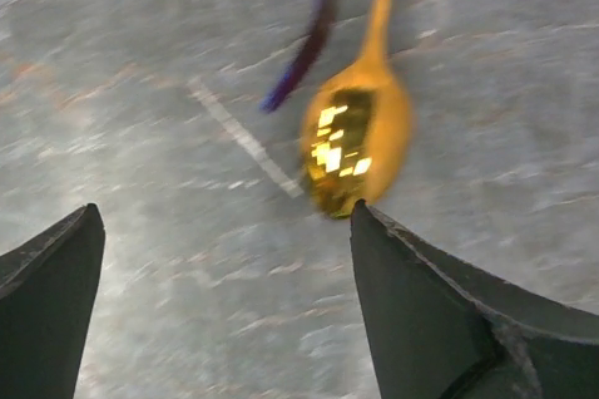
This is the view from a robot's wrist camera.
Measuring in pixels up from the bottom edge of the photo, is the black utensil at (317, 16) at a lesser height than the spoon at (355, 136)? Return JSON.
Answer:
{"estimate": "no"}
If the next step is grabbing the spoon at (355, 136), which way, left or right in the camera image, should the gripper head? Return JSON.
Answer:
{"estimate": "right"}
